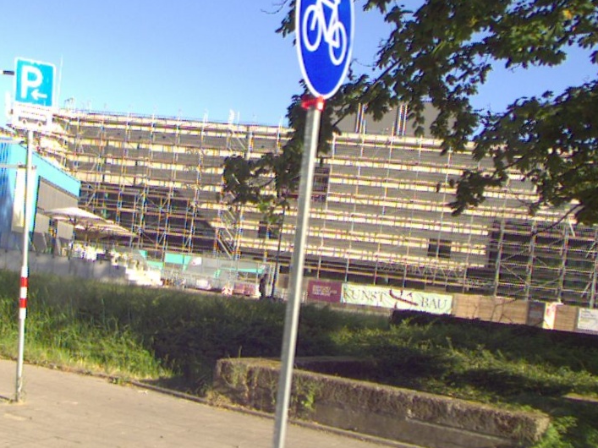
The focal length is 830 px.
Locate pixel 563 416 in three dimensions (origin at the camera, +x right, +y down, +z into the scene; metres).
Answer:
(2.34, 1.69, 7.90)

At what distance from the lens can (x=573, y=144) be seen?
9.28 metres

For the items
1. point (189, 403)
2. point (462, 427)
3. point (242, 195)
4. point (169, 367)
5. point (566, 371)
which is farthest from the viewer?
point (566, 371)

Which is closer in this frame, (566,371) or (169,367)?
(169,367)

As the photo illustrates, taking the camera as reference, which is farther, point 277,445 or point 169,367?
point 169,367

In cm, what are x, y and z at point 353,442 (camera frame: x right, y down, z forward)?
(49, 198, 790)

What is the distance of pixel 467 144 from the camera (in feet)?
38.1

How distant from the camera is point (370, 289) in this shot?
8165 centimetres

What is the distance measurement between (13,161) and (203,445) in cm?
4726

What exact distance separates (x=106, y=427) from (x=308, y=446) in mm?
1797

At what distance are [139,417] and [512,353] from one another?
23.6ft

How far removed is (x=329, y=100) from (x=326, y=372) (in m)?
6.98

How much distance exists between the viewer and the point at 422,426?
7895mm

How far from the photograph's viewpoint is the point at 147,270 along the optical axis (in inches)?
2827

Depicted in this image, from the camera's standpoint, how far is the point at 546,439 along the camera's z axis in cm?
740

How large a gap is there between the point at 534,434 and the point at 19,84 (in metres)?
5.60

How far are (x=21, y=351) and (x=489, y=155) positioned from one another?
22.4 ft

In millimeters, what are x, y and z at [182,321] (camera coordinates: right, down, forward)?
(-1906, 1516, 13359)

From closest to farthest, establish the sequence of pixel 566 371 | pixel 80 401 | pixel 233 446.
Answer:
pixel 233 446, pixel 80 401, pixel 566 371

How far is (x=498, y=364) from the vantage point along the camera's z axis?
11844mm

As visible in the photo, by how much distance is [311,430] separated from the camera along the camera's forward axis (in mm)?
8133

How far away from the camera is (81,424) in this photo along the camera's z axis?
7.22 meters

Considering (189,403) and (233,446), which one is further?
(189,403)
